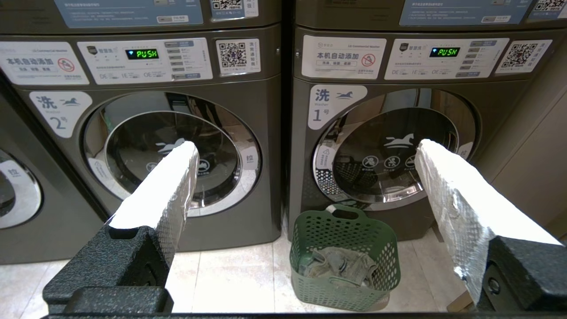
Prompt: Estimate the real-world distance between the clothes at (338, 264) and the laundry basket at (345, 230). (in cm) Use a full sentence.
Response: Between the clothes at (338, 264) and the laundry basket at (345, 230), the distance is 15 centimetres.

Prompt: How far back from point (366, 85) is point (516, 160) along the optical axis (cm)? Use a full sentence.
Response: Depth-wise, point (516, 160) exceeds point (366, 85) by 25 centimetres.

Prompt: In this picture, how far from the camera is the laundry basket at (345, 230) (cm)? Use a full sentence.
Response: In camera coordinates, the laundry basket at (345, 230) has a depth of 116 centimetres.

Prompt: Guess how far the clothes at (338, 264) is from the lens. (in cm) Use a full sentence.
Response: Measured from the camera, the clothes at (338, 264) is 118 centimetres away.

